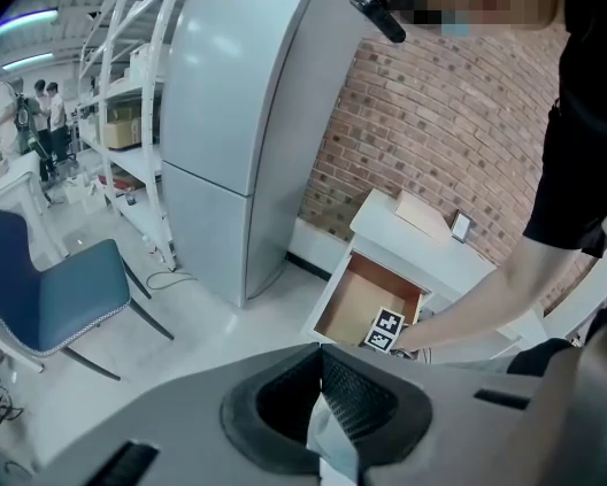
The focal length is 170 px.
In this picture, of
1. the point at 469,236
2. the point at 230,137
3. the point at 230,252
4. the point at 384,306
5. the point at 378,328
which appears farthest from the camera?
the point at 469,236

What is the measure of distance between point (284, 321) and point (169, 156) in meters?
0.99

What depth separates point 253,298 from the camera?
102.2 centimetres

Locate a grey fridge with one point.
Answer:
[233, 118]

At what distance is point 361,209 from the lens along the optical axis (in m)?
0.56

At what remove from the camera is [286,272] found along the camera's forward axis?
125.4 centimetres

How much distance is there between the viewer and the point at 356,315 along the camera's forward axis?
1.789 ft

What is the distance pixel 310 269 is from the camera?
51.82 inches

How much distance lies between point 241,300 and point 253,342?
0.24 meters

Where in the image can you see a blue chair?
[38, 291]

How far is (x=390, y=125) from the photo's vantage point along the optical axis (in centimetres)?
73.1

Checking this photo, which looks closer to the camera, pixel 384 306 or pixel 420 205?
pixel 384 306

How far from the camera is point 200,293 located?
0.94 metres

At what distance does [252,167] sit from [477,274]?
36.03 inches

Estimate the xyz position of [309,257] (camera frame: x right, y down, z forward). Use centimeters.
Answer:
(4.6, 11.0, 127.9)

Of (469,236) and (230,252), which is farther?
(469,236)

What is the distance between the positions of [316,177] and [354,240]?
66.1 cm

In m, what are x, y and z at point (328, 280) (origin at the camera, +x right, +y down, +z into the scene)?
(0.188, 0.289, 1.293)

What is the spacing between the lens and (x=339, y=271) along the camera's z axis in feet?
1.78
